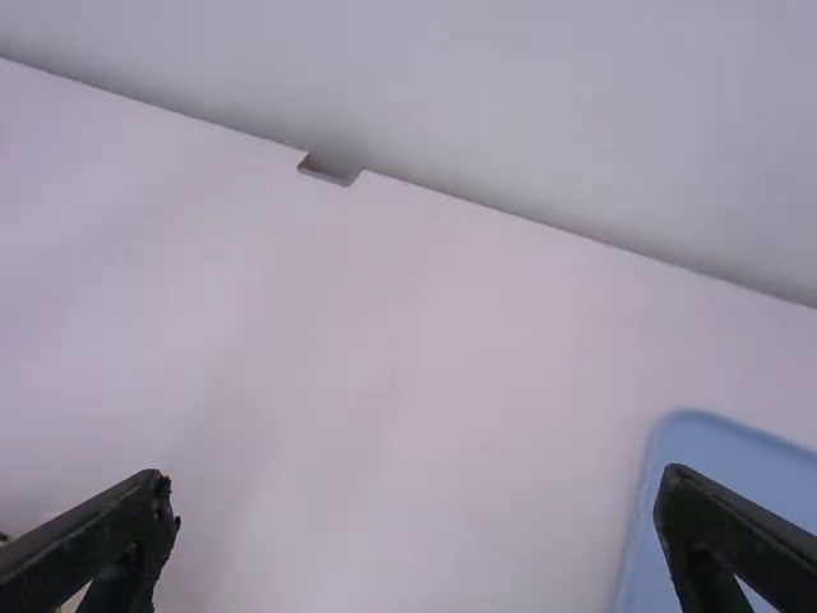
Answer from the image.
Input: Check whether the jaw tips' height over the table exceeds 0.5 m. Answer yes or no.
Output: no
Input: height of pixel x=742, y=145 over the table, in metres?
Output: 0.117 m
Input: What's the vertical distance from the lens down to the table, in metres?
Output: 0.352 m
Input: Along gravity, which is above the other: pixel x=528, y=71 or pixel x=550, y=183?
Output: pixel x=528, y=71
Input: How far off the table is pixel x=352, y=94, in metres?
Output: 0.070 m
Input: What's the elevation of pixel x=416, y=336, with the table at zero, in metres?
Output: 0.000 m
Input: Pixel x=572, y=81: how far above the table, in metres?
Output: 0.133 m
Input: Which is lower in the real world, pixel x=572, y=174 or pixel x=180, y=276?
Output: pixel x=180, y=276
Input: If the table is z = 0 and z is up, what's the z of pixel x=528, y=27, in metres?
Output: 0.165 m
